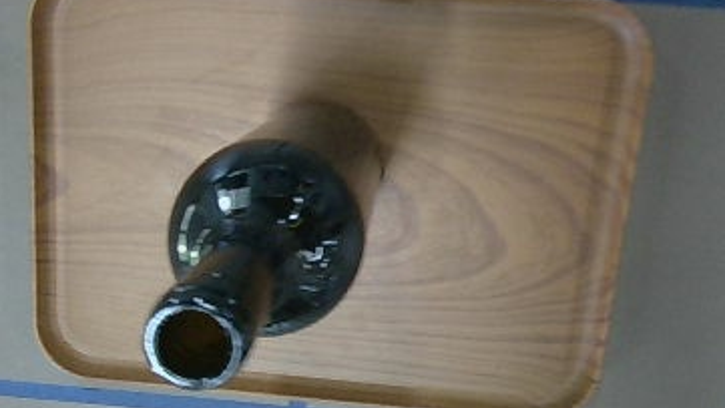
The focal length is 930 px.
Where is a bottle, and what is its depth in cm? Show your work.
Location: (270, 216)
Edges: (168, 224), (356, 269)
Span in pixels = √((356 − 168)² + (269 − 224)²) = 193 px
Actual span ≈ 6.9 cm
Distance = focal length × actual span ÷ span in pixels = 930 × 6.9 ÷ 193 = 33.2 cm
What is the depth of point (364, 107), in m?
0.477
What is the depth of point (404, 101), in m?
0.475
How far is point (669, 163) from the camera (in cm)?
47.5
